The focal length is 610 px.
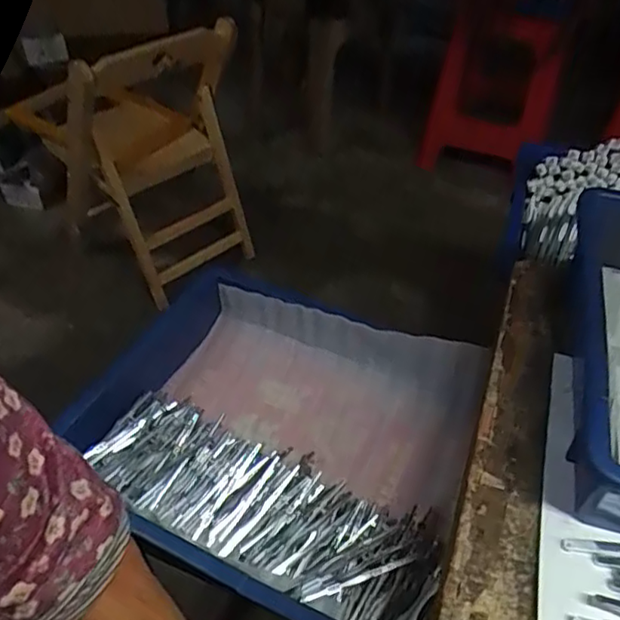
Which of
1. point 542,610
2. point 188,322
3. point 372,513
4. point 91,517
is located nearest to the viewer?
point 91,517

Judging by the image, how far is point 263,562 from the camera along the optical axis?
477 millimetres

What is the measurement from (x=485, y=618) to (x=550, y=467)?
0.110 m

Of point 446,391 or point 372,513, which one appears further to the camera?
point 446,391

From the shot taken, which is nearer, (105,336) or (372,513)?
(372,513)

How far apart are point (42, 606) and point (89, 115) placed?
1127mm

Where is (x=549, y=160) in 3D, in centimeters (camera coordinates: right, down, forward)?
(30.4, -19.0, 76.4)

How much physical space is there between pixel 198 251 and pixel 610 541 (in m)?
1.514

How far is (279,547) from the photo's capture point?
489mm

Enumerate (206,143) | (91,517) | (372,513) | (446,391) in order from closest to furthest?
(91,517) → (372,513) → (446,391) → (206,143)

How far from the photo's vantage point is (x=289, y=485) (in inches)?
20.60

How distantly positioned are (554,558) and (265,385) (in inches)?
14.81

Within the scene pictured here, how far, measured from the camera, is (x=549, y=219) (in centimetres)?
72.2

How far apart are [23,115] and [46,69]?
39.6cm

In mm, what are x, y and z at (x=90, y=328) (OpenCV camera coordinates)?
(-732, 64, 2058)

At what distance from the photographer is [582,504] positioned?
14.13 inches

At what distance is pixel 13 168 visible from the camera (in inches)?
80.34

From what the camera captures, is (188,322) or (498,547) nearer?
(498,547)

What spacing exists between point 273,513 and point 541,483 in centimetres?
22.9

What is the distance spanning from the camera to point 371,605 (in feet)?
1.526

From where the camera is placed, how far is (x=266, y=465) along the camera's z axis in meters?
0.542

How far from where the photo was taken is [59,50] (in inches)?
75.16

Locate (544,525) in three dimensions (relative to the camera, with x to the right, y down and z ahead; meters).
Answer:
(0.142, 0.130, 0.356)
